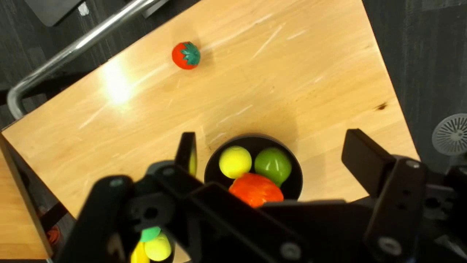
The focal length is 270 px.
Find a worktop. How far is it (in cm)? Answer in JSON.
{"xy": [310, 84], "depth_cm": 45.5}
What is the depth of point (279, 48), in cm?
44.4
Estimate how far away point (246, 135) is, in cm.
45.1
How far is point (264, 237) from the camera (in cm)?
7.0
